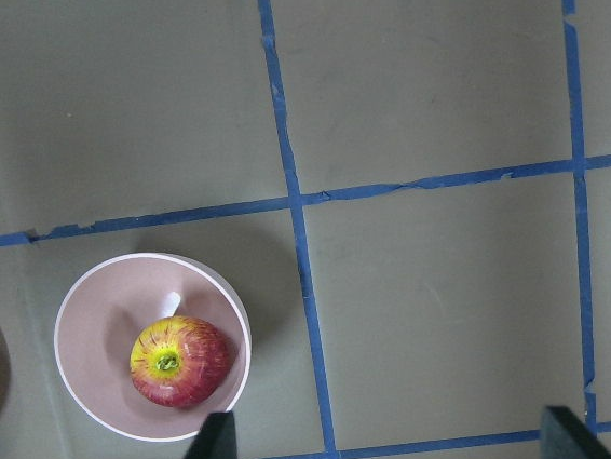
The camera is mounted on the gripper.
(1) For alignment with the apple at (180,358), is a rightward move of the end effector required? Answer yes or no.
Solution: no
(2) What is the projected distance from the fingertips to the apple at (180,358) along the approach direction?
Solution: 21.8 centimeters
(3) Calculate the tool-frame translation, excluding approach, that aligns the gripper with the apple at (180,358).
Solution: left: 14.0 centimeters, down: 5.2 centimeters
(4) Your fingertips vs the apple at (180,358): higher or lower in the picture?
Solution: lower
